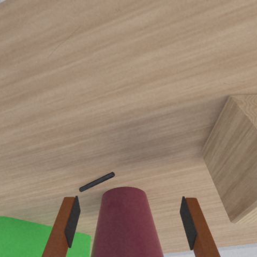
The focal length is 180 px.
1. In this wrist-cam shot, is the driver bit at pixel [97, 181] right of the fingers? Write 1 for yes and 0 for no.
0
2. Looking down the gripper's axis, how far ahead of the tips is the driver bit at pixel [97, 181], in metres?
0.05
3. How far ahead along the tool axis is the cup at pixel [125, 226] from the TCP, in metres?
0.02
